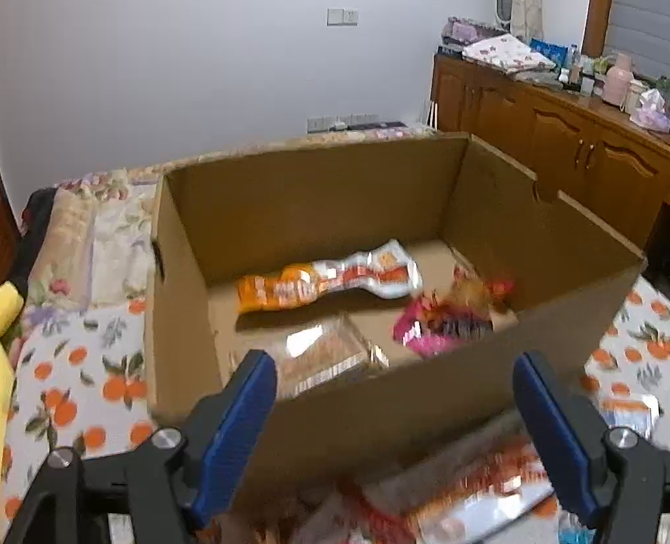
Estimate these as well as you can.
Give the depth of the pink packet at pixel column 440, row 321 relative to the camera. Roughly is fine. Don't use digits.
thirty-three centimetres

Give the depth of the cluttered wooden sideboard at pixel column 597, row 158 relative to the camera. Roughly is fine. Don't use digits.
one hundred twenty-five centimetres

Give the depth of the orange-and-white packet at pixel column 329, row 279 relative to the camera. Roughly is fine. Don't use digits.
thirty-seven centimetres

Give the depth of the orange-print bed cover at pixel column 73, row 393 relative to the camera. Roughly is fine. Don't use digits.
twenty-eight centimetres

